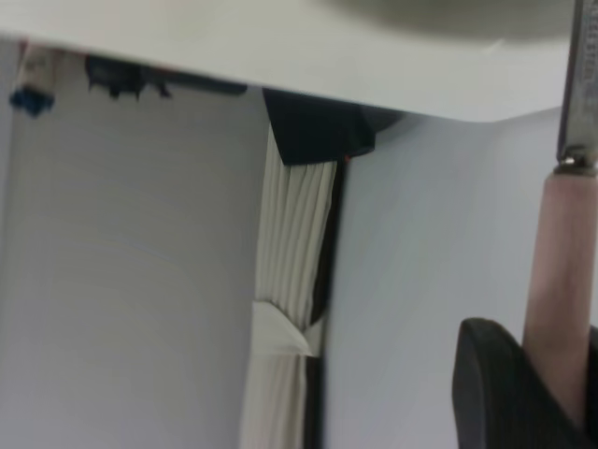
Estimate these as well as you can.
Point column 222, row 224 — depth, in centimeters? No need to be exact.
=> 130 cm
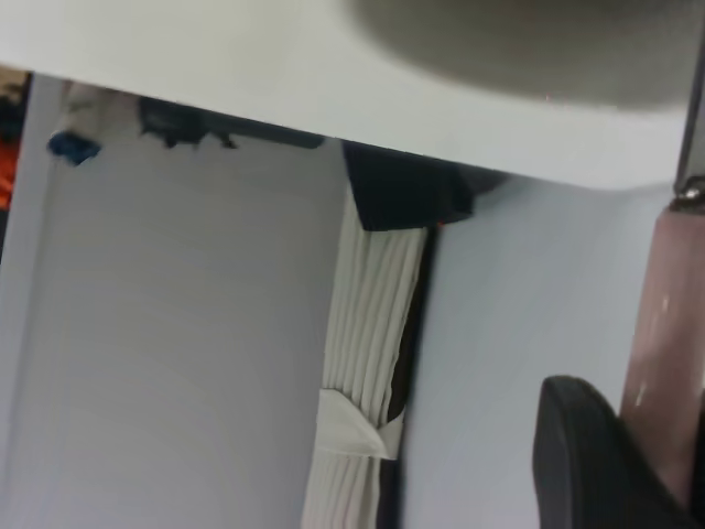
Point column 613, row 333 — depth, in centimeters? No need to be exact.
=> 61 cm
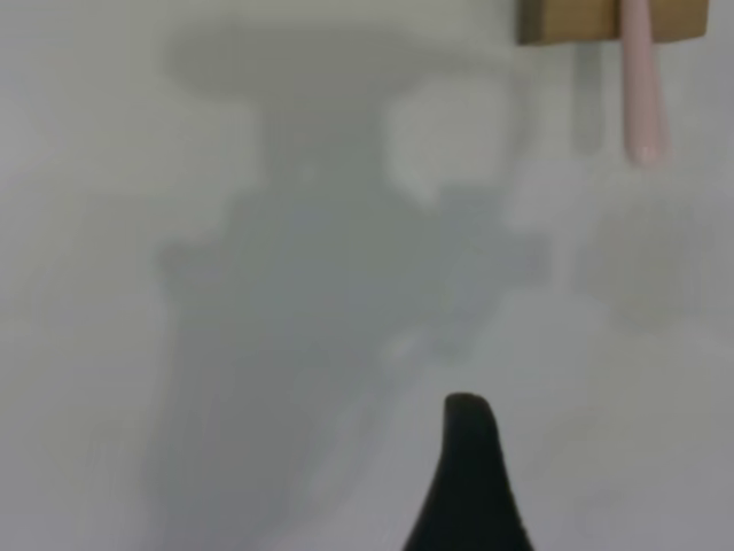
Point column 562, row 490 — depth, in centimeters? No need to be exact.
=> 33 cm
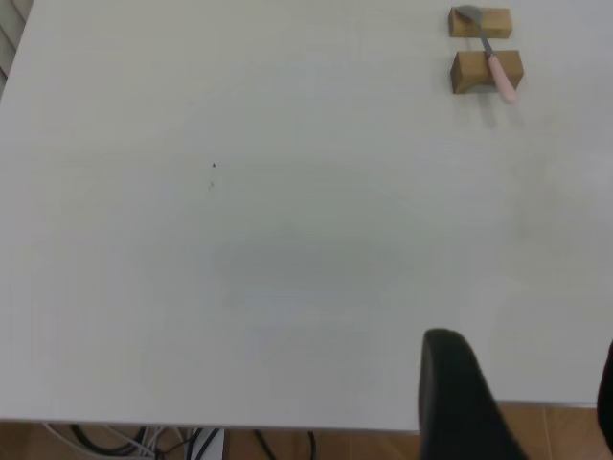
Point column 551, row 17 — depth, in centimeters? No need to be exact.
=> 63 cm
